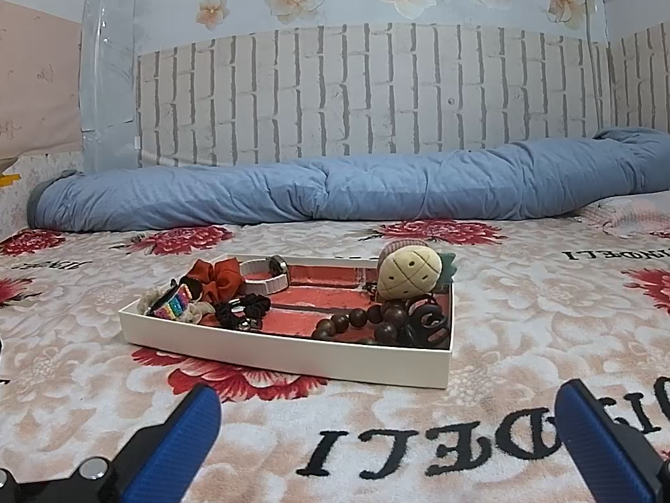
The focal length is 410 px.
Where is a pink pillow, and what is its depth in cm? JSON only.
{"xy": [655, 213], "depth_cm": 84.2}
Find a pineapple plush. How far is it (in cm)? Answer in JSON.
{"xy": [407, 273], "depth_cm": 34.8}
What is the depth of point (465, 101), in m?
1.34
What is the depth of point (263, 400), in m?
0.29
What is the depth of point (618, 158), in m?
0.91
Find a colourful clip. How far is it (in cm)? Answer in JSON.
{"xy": [171, 307], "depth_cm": 37.4}
